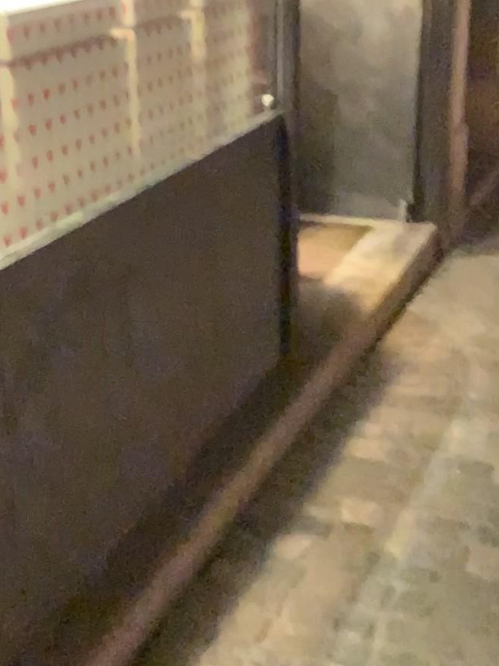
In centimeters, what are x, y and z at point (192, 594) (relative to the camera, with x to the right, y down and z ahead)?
(-11, 52, 247)

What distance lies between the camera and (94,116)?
2.67m

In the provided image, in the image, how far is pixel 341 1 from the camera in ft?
15.0

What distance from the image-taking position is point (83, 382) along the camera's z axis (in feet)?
7.54

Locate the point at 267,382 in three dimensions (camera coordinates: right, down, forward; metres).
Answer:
(0.05, 0.13, 3.32)

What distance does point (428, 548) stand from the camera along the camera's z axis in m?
2.68

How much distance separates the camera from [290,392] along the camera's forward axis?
334cm

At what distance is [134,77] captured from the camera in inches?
111

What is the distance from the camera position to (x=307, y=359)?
354 cm

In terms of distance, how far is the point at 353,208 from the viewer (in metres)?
4.80

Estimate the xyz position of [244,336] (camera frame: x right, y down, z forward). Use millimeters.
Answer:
(-13, 7, 3165)

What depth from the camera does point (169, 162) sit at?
3.01 metres
